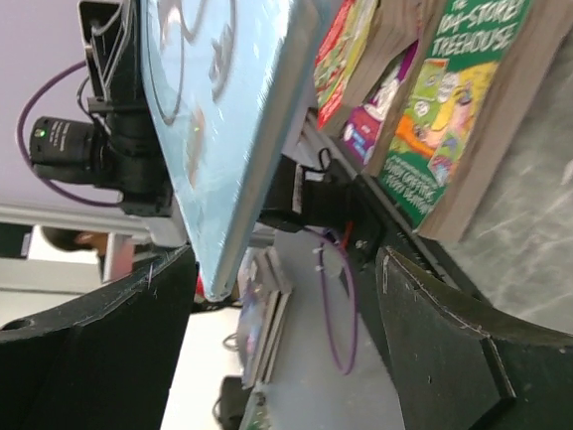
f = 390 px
what's the gap in depth from pixel (449, 169) to pixel (325, 153)
Answer in metres. Number only. 0.342
Tell me the distance between pixel (10, 296) and pixel (430, 49). Answer in metres. Number only. 3.613
What is the distance between the camera and pixel (430, 49) in metres? Number only. 0.370
